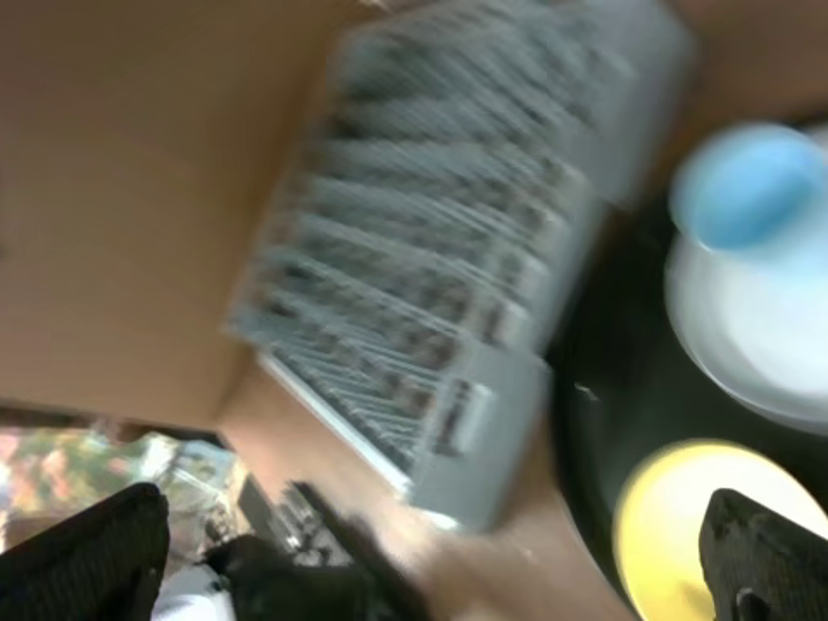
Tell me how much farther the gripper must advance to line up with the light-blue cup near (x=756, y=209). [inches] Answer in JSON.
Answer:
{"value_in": 10.2}
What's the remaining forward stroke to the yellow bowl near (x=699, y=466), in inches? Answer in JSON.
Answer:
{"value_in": 8.0}
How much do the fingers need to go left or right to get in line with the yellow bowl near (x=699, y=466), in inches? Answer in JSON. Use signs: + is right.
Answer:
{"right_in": 6.5}
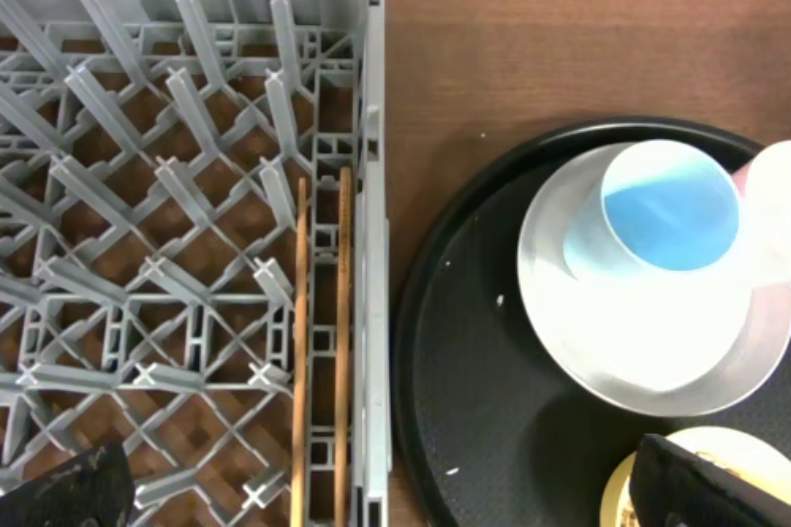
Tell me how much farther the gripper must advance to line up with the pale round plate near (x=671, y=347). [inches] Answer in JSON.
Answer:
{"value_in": 8.6}
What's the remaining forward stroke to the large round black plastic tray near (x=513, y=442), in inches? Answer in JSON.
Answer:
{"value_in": 7.0}
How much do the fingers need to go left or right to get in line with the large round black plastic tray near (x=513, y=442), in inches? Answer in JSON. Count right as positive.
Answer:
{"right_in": 3.2}
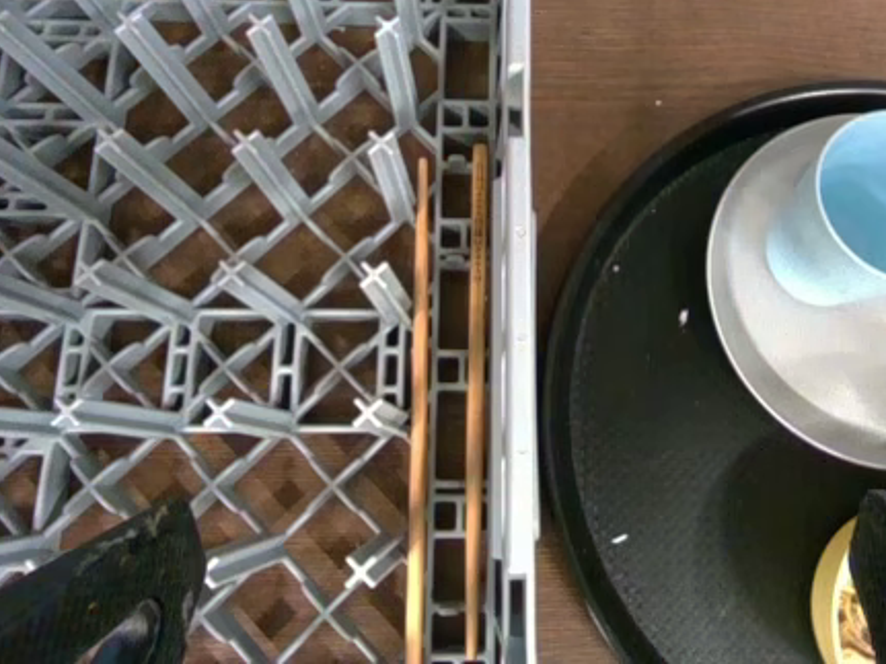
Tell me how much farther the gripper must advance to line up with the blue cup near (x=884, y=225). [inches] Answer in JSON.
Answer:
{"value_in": 8.4}
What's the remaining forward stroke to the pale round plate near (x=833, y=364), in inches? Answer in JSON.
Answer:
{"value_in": 8.7}
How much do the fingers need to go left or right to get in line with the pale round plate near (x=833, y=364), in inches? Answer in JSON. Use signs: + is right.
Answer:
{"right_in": 6.1}
